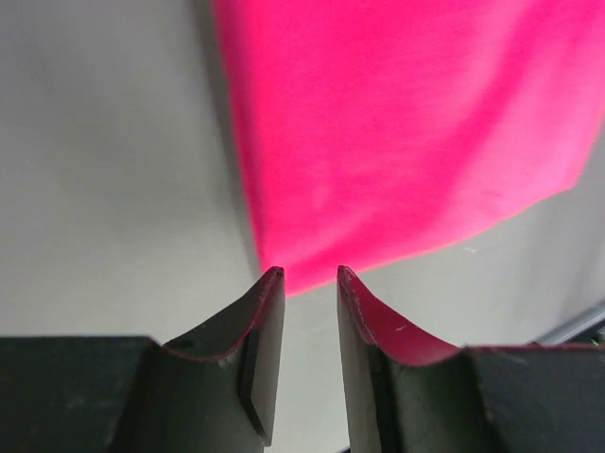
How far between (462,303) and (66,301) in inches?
11.06

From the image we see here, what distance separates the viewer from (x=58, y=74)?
11.6 centimetres

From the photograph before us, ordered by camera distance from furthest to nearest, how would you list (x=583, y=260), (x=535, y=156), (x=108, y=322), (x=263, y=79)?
(x=583, y=260) > (x=535, y=156) > (x=108, y=322) > (x=263, y=79)

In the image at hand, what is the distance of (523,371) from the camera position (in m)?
0.032

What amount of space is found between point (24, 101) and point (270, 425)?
5.00 inches

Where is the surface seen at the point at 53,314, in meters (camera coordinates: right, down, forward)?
(-0.108, 0.037, 0.156)

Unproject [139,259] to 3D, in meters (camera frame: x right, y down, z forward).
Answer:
(-0.073, 0.014, 0.160)

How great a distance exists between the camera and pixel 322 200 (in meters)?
0.162

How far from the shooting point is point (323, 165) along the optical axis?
0.504 feet

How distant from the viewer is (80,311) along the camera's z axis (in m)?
0.160

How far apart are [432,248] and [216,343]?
15.5cm

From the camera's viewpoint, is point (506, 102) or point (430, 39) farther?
point (506, 102)

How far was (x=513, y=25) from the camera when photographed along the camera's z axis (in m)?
0.154

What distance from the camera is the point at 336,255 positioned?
0.183 meters

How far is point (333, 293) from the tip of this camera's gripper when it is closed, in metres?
0.084

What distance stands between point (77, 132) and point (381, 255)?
0.144 meters

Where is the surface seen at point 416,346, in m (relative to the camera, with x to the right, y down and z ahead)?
(0.022, 0.025, 0.075)

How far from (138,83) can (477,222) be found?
17.8cm

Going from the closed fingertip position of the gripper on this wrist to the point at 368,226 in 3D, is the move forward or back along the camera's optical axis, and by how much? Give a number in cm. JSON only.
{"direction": "forward", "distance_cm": 2.9}

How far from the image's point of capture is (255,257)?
188mm

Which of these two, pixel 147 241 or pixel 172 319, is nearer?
pixel 147 241

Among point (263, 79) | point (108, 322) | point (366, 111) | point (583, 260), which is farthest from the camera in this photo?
point (583, 260)

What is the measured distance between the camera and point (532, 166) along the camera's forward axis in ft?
0.663

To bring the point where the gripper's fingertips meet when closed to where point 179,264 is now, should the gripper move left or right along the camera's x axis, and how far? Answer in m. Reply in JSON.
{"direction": "left", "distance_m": 0.060}

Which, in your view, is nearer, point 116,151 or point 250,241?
point 116,151

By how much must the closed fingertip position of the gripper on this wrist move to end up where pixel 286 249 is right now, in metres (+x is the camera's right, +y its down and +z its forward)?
(-0.010, -0.009, 0.021)
